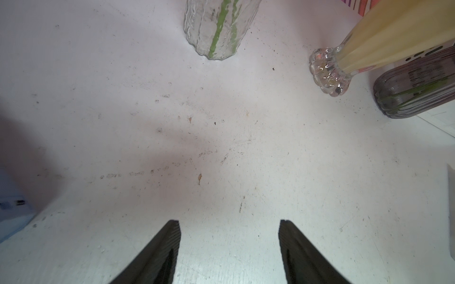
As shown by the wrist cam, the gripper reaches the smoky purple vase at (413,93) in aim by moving up.
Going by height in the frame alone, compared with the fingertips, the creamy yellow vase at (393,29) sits higher.
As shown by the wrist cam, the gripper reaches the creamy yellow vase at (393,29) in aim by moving up.
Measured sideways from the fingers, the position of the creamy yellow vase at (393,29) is 0.200m to the right.
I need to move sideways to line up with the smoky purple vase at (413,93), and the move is 0.357m to the right.
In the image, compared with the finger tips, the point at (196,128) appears higher.
